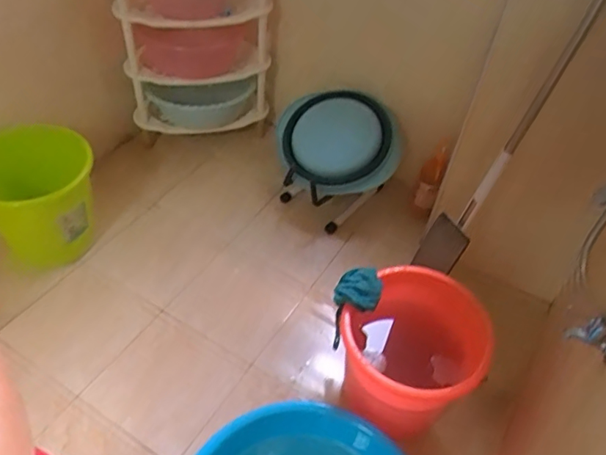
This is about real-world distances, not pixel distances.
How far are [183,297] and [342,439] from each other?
60.8 cm

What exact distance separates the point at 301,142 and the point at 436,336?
0.753 meters

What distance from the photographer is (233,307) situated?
149.4 centimetres

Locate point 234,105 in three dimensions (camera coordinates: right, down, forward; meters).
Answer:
(-0.232, -0.414, 1.795)

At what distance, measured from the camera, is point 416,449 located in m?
1.288

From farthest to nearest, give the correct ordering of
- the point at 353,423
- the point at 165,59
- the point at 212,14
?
the point at 165,59, the point at 212,14, the point at 353,423

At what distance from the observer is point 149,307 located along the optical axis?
1459 millimetres

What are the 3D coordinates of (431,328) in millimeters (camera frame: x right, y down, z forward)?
(306, 241, 1266)

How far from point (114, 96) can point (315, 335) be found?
958mm

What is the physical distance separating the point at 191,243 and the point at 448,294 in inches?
31.78

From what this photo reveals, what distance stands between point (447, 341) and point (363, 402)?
0.257 meters

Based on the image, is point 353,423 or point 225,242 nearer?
point 353,423

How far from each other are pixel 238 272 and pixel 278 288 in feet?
0.434

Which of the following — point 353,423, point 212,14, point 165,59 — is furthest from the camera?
point 165,59

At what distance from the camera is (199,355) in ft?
4.466

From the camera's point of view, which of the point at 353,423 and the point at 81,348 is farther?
the point at 81,348

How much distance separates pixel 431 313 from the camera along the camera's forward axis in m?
1.243

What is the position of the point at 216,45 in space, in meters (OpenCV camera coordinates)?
(-0.267, -0.563, 1.643)

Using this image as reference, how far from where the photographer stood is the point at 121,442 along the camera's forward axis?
1.212 meters

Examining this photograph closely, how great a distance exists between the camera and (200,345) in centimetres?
138.6

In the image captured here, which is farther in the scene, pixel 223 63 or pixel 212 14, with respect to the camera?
pixel 223 63

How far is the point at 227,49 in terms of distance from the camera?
1.649 m

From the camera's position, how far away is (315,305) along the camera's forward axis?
62.16 inches
